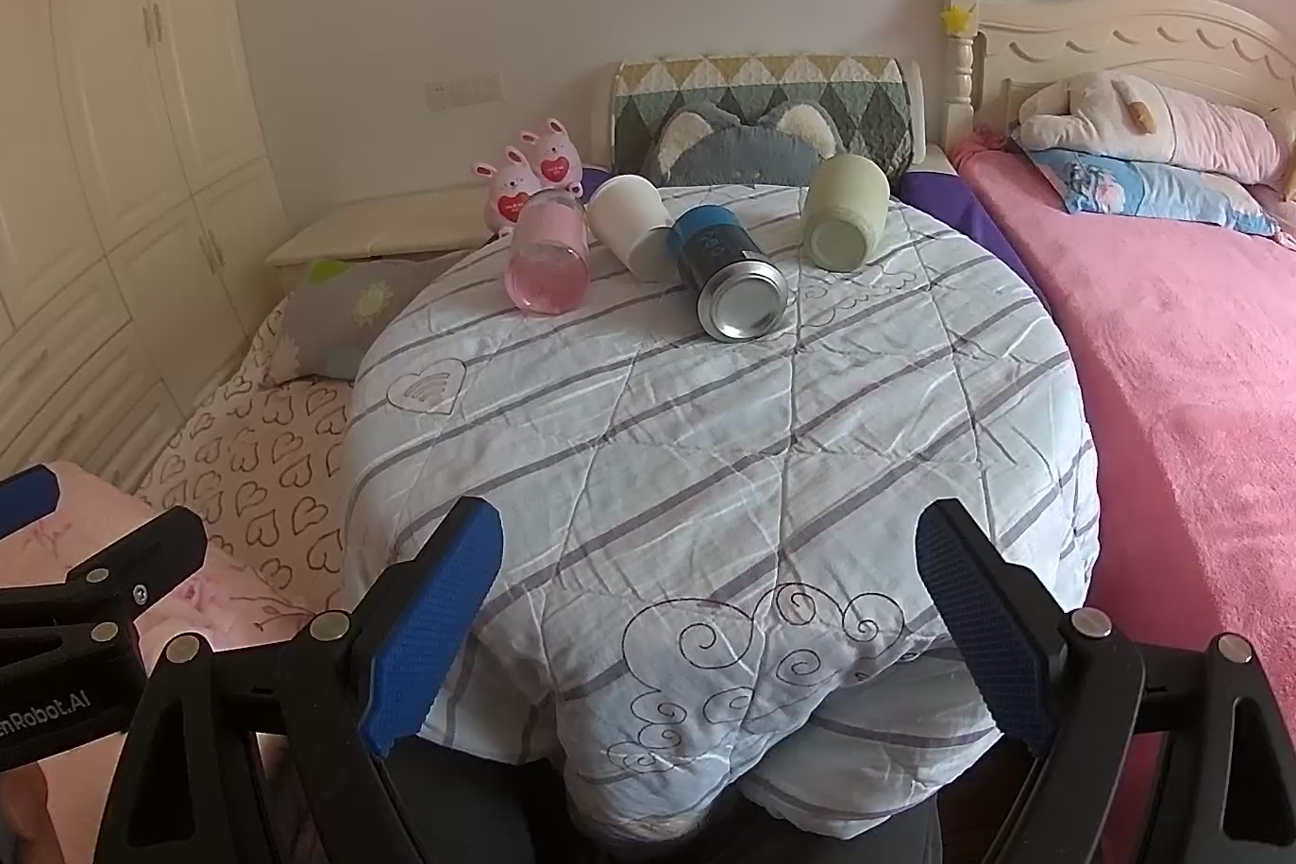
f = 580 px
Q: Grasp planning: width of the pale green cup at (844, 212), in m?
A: That'd be about 0.071 m.
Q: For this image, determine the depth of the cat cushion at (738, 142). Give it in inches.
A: I'd estimate 42.8 in.
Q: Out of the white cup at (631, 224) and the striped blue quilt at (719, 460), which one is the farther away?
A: Farther: the white cup
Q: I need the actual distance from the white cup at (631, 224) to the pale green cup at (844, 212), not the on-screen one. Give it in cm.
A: They're about 17.5 cm apart.
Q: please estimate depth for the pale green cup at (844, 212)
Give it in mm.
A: 452 mm.
